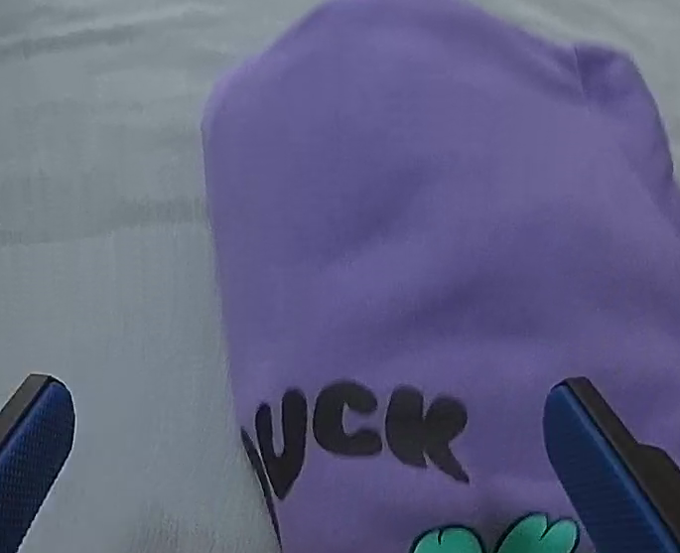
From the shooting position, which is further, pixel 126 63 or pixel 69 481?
pixel 126 63

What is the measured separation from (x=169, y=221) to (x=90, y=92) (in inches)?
5.01

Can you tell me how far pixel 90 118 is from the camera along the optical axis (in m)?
0.36

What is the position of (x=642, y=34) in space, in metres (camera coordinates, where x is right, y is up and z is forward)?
(0.286, 0.216, 0.483)

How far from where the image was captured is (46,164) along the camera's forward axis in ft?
1.12

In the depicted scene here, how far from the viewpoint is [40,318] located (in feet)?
0.95

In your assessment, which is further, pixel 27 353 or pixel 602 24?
pixel 602 24

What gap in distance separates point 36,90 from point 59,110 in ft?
0.10

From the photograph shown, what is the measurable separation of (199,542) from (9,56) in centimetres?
37.2

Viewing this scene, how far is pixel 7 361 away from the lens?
0.902 ft

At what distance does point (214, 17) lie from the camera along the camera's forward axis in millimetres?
434

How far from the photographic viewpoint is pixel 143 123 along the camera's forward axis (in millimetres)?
365

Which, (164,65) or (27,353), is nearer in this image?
(27,353)

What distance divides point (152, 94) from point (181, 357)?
19.0 centimetres

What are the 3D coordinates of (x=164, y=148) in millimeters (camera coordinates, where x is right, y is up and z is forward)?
(-108, 77, 356)

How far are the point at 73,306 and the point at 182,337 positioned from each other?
6.2cm

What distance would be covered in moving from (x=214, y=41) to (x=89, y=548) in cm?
34.7

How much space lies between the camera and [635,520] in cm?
8.2

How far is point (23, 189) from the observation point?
33.0 centimetres

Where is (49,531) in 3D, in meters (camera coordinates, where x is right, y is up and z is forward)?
(-0.126, -0.117, 0.232)

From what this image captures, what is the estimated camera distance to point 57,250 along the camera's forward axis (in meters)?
0.31
